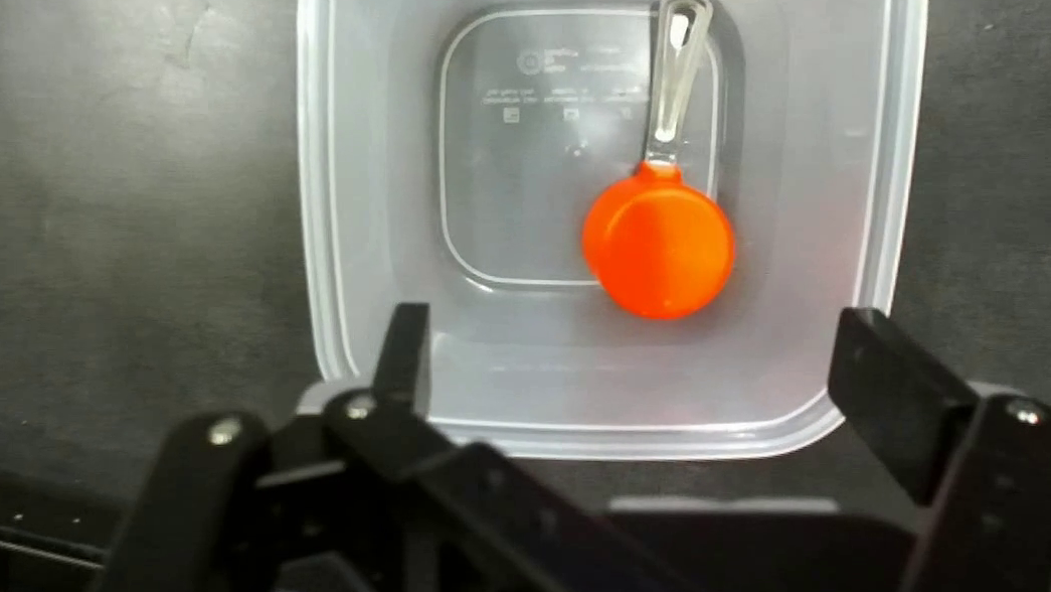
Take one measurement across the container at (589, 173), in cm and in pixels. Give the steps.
Actual span ≈ 17.5 cm
Edges: (300, 173), (909, 173)
Span in pixels = 909 - 300 = 609 px
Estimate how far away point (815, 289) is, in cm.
25.1
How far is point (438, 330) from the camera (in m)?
0.318
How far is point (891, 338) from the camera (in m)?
0.139
